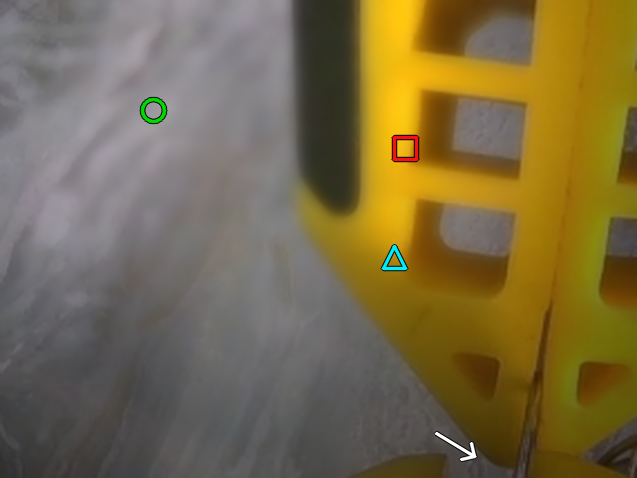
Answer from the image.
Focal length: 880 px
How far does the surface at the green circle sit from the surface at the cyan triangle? About 27.4 cm
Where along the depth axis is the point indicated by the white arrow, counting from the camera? About 24.4 cm
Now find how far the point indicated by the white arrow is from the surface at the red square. About 18.1 cm
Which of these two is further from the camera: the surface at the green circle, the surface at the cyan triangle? The surface at the green circle
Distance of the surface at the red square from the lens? About 8.0 cm
